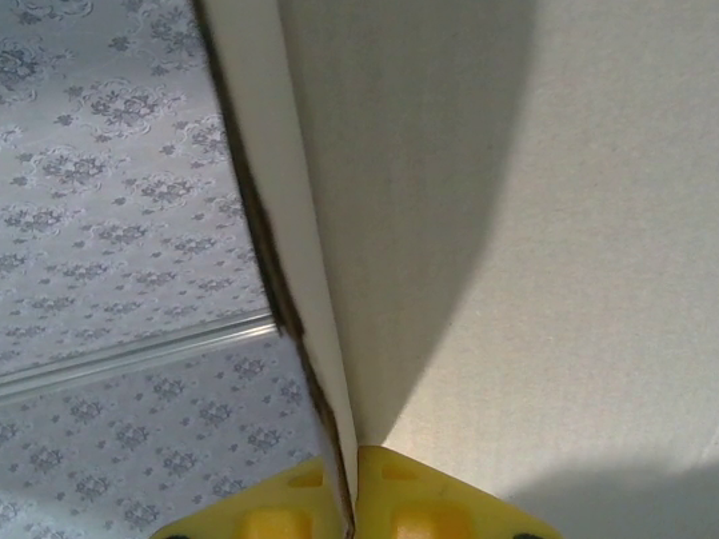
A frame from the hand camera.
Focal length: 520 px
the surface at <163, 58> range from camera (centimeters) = 38
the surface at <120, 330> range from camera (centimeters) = 77
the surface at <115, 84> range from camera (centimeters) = 39
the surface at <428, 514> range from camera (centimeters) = 7
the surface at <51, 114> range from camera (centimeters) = 40
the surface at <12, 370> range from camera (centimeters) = 78
